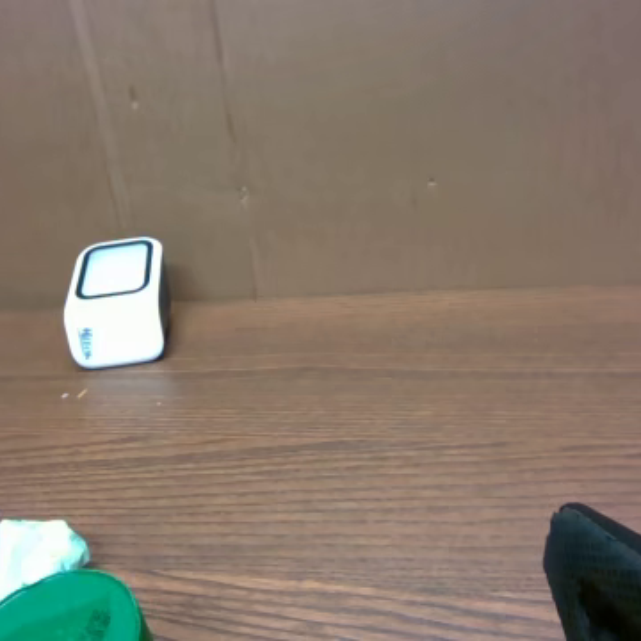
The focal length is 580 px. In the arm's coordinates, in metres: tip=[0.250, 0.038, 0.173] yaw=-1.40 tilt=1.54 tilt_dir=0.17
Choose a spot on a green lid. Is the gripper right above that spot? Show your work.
Green lid: at (77, 606)
Where the gripper would land: below the picture
Error right in the picture ≈ -0.085 m
Error up in the picture ≈ 0.072 m
Picture right, in the arm's axes = (cos(yaw), sin(yaw)) = (cos(-1.40), sin(-1.40)) = (0.170, -0.985)
Picture up, in the arm's axes = (-sin(yaw), cos(yaw)) = (0.985, 0.170)
Move = error right × picture right + error up × picture up = -0.085 × (0.170, -0.985) + 0.072 × (0.985, 0.170) = (0.056, 0.096) m
Target = tip + move = (0.250, 0.038) + (0.056, 0.096) = (0.306, 0.134) m
Distance to move = √(0.056² + 0.096²) = 0.111 m
Lined up (within 0.02 m)? 0.111 ≥ 0.02, so no
